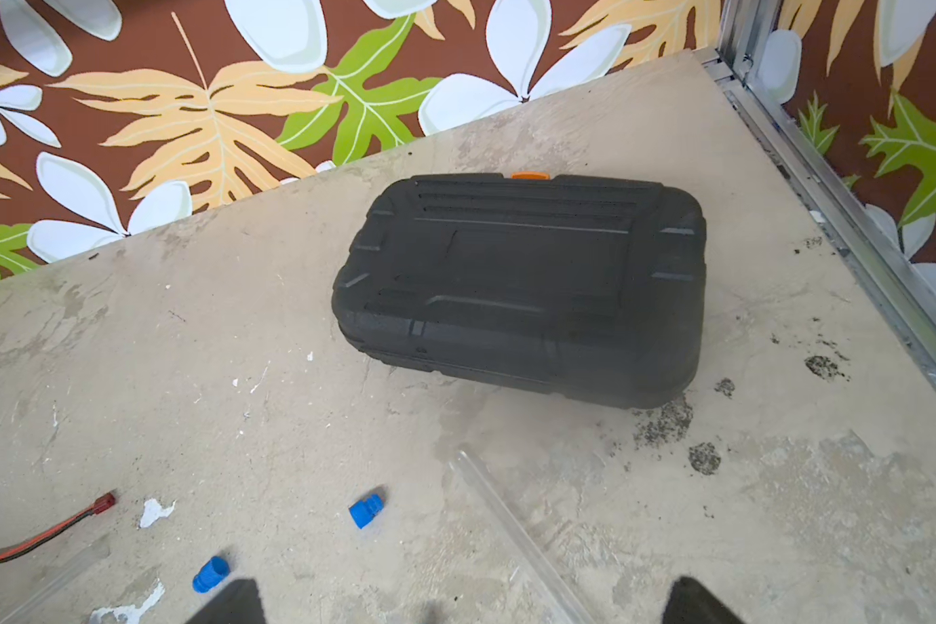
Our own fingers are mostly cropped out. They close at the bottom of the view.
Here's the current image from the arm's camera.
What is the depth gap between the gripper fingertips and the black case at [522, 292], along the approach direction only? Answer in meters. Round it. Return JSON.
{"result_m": 0.21}

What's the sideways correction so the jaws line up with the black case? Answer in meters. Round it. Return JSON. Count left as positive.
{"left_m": -0.04}

